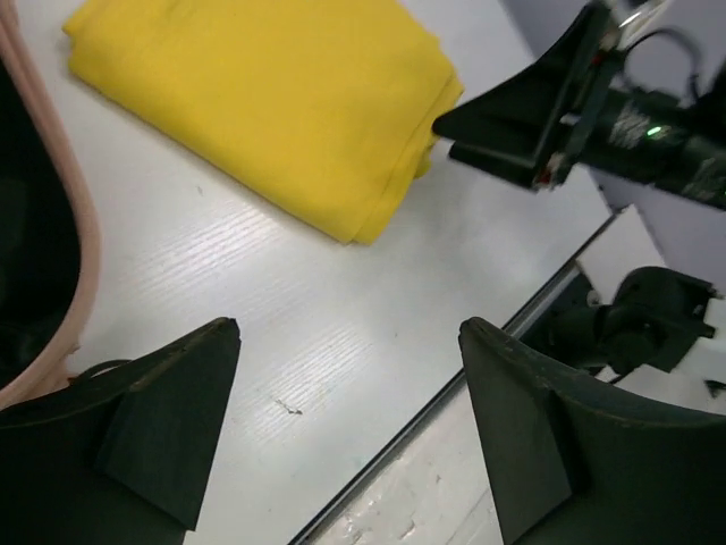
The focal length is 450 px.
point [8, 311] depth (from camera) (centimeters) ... 21.6
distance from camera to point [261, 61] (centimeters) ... 36.8
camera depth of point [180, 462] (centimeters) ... 10.8
